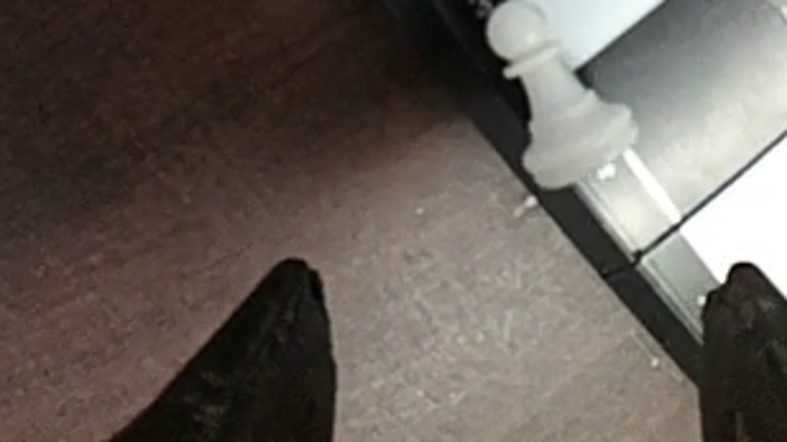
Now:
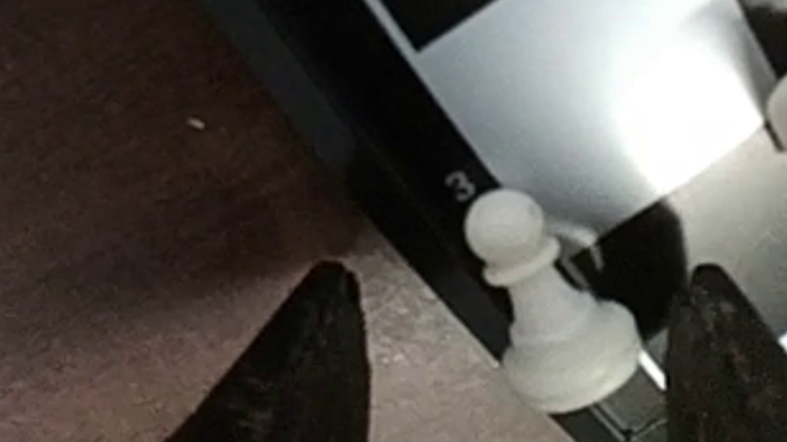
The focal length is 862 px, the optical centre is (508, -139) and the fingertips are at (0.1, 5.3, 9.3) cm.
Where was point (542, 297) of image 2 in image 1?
[551, 84]
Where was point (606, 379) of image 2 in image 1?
[608, 148]
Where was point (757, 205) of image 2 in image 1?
[722, 26]
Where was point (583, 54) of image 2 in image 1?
out of view
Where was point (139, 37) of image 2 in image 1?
out of view
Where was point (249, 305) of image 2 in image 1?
[301, 161]
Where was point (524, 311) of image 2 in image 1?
[537, 98]
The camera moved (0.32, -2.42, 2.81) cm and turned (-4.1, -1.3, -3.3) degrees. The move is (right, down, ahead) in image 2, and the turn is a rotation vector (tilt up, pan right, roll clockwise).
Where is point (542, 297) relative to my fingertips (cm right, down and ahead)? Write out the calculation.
Match in image 1: (551, 84)
Lens distortion: too large to triangulate
Estimated depth ≈ 8.3 cm
Right of the camera ≈ 0.4 cm
Down from the camera ≈ 4.6 cm
From the fingertips = (right, down, depth) - fingertips = (0.4, 4.6, 8.3) - (0.1, 5.3, 9.3) = (0.3, -0.7, -1.0) cm
Between the fingers? maybe
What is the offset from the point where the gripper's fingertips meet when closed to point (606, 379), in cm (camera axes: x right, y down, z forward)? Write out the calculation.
Match in image 1: (608, 148)
Lens distortion: too large to triangulate
Estimated depth ≈ 8.0 cm
Right of the camera ≈ 1.0 cm
Down from the camera ≈ 5.5 cm
From the fingertips = (right, down, depth) - fingertips = (1.0, 5.5, 8.0) - (0.1, 5.3, 9.3) = (0.9, 0.2, -1.3) cm
Between the fingers? yes
